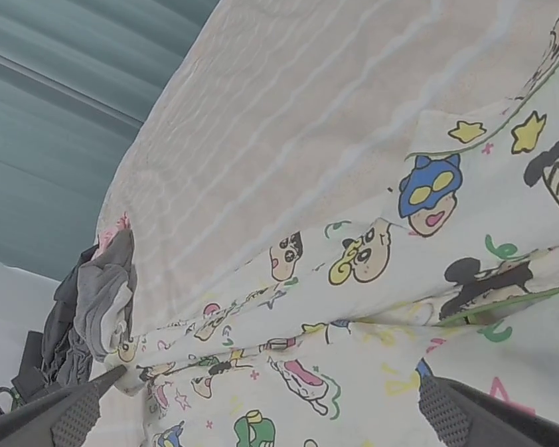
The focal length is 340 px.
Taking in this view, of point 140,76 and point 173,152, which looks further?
point 140,76

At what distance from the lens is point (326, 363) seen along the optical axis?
8.16 inches

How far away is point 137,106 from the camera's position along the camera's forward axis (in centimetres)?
155.0

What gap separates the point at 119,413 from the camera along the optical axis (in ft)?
1.602

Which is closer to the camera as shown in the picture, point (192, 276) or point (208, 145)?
point (192, 276)

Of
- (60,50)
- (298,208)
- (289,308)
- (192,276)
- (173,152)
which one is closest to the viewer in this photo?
(289,308)

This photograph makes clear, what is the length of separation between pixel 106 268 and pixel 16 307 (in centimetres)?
210.8

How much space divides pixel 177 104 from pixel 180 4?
2.155ft

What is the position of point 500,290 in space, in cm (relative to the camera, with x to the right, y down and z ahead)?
(10.0, 3.0, 14.1)

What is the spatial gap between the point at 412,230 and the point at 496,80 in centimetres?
11.8

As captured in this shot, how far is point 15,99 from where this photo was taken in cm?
133.9

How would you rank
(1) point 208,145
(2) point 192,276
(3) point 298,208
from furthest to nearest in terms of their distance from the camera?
(1) point 208,145 > (2) point 192,276 > (3) point 298,208

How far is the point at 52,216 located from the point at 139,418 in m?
1.965

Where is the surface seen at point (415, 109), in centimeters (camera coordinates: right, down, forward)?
(10.2, -8.4, 24.1)

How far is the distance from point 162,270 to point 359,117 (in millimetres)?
398

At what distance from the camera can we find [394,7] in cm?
29.8

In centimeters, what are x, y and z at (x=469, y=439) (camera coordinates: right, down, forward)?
(4.7, 5.2, 7.0)

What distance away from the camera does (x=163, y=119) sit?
1039 millimetres

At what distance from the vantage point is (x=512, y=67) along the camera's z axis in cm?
18.4

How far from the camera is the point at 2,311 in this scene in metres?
1.963

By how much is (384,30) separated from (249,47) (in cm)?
37.1

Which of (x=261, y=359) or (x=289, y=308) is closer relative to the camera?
(x=289, y=308)

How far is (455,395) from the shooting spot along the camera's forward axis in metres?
0.078
